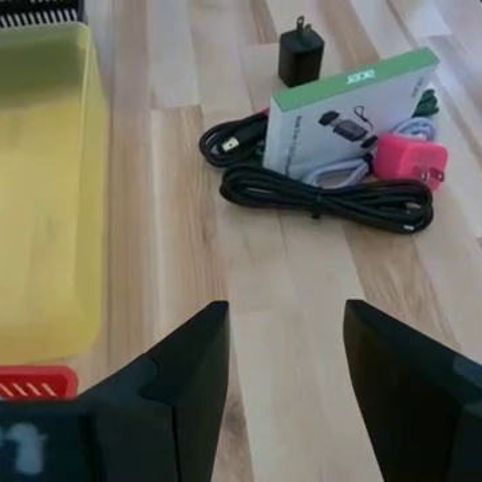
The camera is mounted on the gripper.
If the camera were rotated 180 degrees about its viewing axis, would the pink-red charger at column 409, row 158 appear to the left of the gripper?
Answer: Yes.
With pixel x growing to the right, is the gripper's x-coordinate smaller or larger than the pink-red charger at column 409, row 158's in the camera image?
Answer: Smaller.
